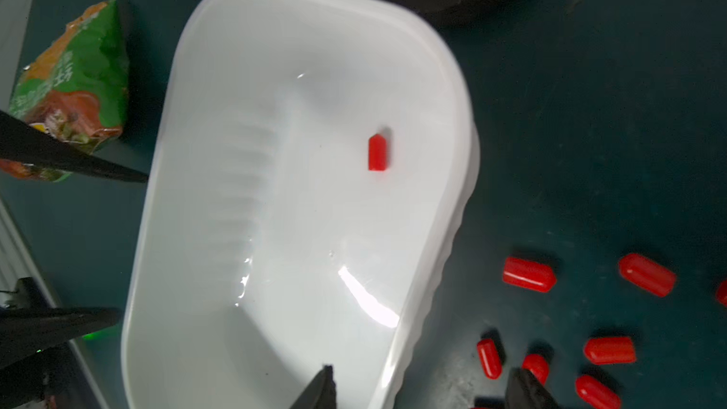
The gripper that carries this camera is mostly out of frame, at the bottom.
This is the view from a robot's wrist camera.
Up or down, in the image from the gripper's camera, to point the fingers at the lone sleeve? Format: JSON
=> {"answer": "up"}
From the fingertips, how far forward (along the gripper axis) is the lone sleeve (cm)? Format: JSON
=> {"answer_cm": 12.0}
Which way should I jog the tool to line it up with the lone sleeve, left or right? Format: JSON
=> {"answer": "left"}
